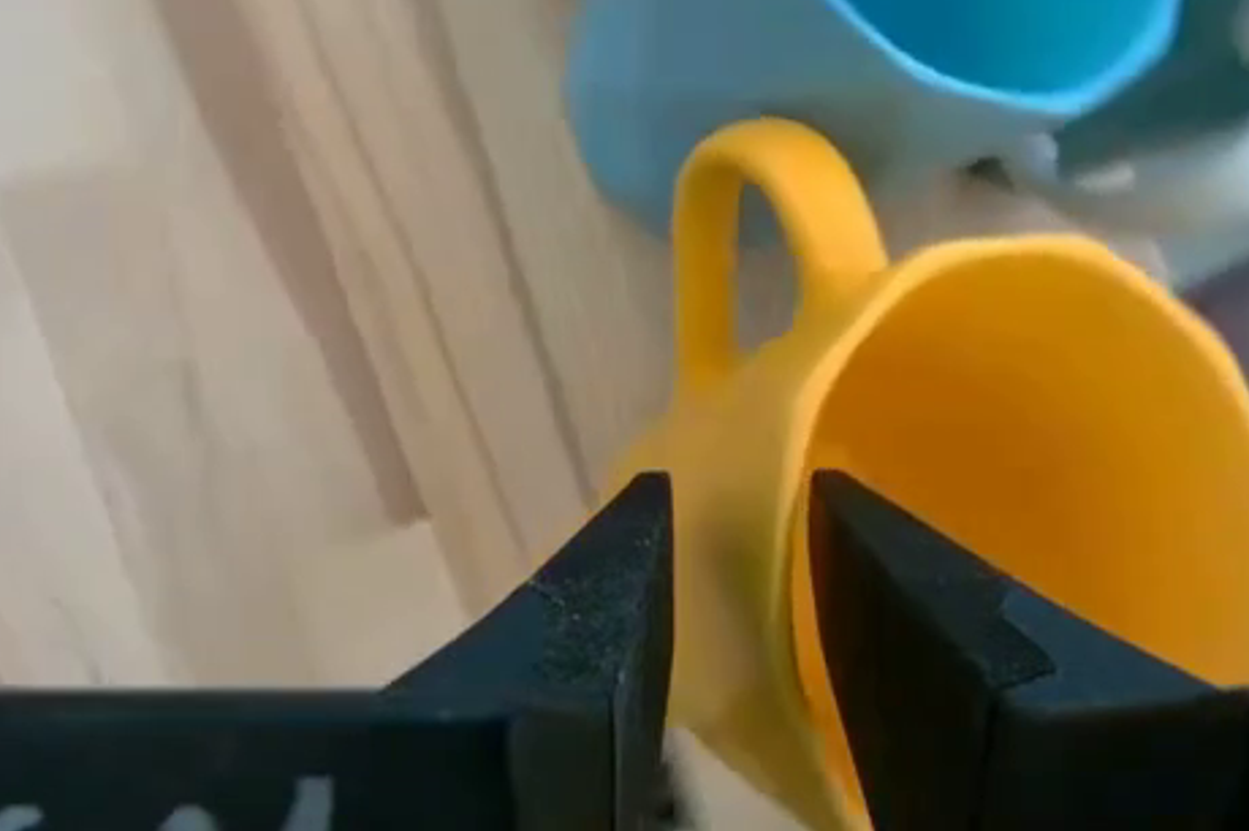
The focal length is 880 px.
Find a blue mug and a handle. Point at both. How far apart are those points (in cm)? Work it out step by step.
Blue mug: at (910, 4), depth ≈ 18.0 cm
Handle: at (1201, 186), depth ≈ 16.1 cm
Offset in the image plane ≈ 6.3 cm
Depth offset = 18.0 − 16.1 = 1.9 cm
Distance = √(offset in the image plane² + depth offset²) = √(6.3² + 1.9²) = 6.6 cm
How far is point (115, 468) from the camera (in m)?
0.28
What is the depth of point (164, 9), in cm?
31.2
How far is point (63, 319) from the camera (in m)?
0.28
